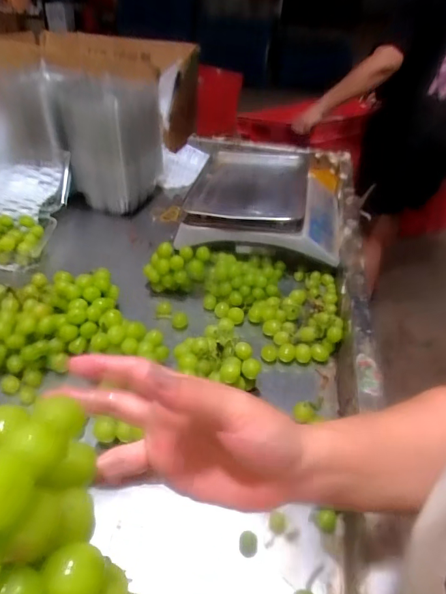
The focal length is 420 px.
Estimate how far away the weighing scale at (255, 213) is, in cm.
91.7
